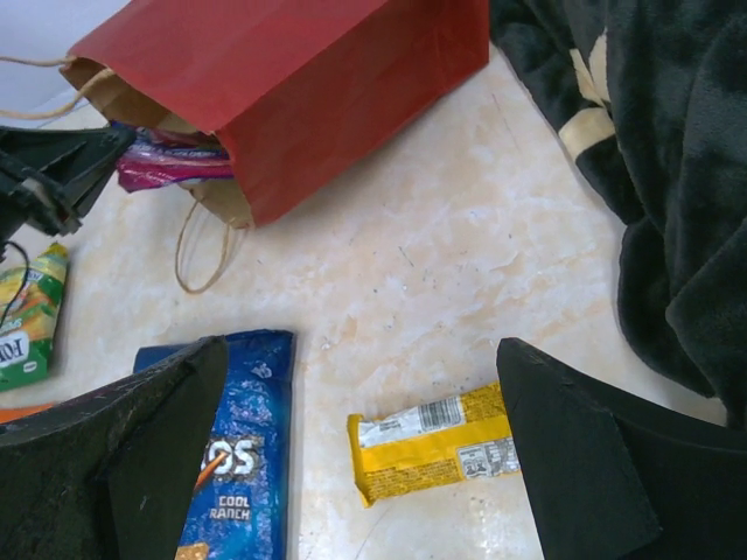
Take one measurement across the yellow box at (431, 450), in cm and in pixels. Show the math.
True size: about 5.4 cm
Edge pixels: (421, 405), (440, 486)
Apparent size = sqrt((440 - 421)^2 + (486 - 405)^2) = 83 px
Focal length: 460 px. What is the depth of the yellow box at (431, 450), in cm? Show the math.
Distance from the camera = focal length * true size / apparent size = 460 * 5.4 / 83 = 29.9 cm
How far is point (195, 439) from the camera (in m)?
0.123
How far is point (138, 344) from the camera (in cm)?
47.9
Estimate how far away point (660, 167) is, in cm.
25.6
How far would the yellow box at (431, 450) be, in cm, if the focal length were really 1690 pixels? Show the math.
Distance from the camera = focal length * true size / apparent size = 1690 * 5.4 / 83 = 110.0 cm
